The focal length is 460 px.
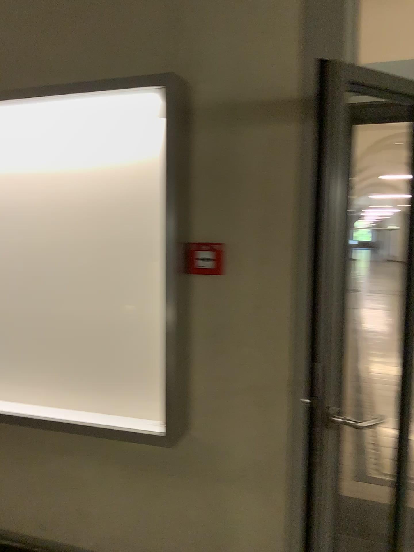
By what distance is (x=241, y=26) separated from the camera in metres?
1.83

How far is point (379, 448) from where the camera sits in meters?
3.43

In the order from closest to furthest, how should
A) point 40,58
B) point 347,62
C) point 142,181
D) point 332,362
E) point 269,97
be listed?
point 332,362 → point 347,62 → point 269,97 → point 142,181 → point 40,58

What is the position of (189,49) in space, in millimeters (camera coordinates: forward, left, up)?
(1904, 68, 913)

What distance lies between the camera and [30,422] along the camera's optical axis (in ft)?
7.11

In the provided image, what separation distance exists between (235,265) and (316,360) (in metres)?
0.54

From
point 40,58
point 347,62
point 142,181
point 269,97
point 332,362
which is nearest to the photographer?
point 332,362

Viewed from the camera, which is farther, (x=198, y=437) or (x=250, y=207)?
(x=198, y=437)

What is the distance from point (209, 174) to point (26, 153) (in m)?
0.90

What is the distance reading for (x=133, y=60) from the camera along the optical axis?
6.55 ft

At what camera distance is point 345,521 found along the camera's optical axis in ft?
8.32

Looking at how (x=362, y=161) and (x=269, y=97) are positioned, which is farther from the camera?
(x=362, y=161)

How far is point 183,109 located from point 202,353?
101 cm

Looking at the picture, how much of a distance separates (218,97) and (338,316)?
104cm

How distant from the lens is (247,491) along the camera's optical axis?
77.0 inches

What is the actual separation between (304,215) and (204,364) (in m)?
0.75

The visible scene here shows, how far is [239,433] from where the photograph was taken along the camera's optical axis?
6.40ft

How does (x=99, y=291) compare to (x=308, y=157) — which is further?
(x=99, y=291)

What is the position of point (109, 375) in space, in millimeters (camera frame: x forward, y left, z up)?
(2098, 439, -480)

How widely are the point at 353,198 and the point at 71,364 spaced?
1495mm

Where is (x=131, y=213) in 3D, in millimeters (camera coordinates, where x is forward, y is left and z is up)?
(2010, 326, 247)

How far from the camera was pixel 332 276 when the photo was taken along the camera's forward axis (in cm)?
139

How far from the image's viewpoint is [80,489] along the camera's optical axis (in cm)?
224
